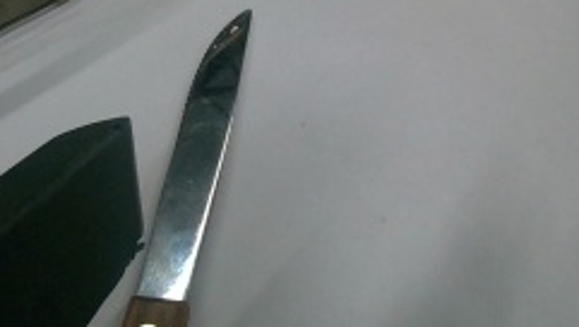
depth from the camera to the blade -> Roughly 0.15 m
